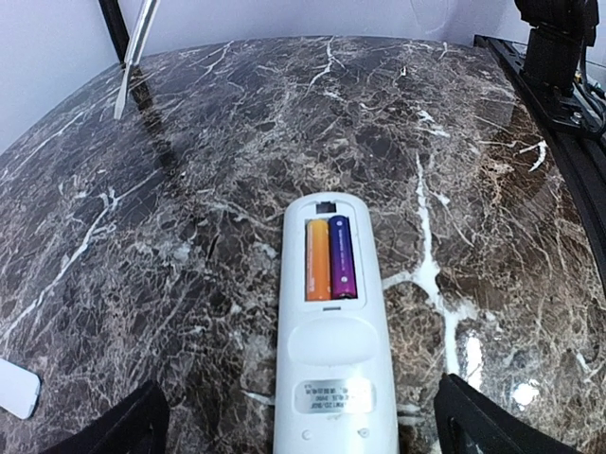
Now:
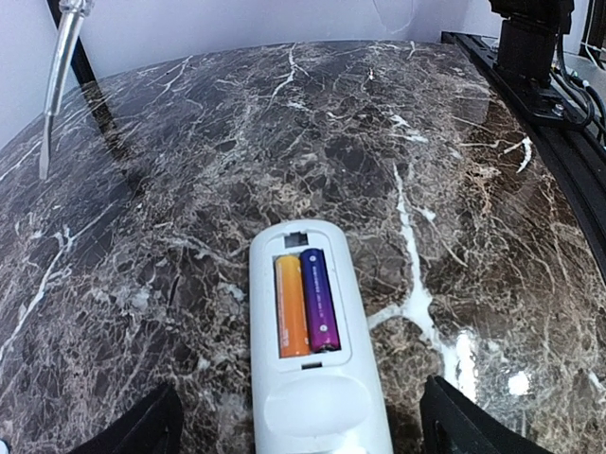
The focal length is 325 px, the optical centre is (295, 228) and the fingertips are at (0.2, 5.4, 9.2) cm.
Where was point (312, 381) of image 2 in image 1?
[331, 321]
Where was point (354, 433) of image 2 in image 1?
[363, 367]
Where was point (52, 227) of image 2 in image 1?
[97, 188]
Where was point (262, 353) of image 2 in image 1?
[290, 296]
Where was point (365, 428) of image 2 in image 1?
[373, 365]
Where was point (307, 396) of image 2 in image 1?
[325, 333]
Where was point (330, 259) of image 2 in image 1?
[354, 226]
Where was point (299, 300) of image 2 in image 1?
[325, 256]
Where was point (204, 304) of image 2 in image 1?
[239, 259]
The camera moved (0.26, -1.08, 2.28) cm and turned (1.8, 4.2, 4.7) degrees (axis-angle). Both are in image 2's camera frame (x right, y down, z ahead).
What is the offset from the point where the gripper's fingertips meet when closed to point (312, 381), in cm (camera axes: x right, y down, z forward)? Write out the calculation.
Match in image 1: (331, 321)
Lens distortion: too large to triangulate
Depth ≈ 9.5 cm
Right of the camera ≈ 0.5 cm
Down from the camera ≈ 4.9 cm
Offset = (right, down, depth) - fingertips = (0.5, 4.9, 9.5) - (0.2, 5.4, 9.2) = (0.3, -0.5, 0.3) cm
Would closing now pinch that exact spot? yes
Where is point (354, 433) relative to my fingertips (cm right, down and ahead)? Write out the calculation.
Match in image 1: (363, 367)
Lens distortion: too large to triangulate
Depth ≈ 8.2 cm
Right of the camera ≈ 1.8 cm
Down from the camera ≈ 6.1 cm
Offset = (right, down, depth) - fingertips = (1.8, 6.1, 8.2) - (0.2, 5.4, 9.2) = (1.6, 0.7, -1.0) cm
Would closing now pinch that exact spot? yes
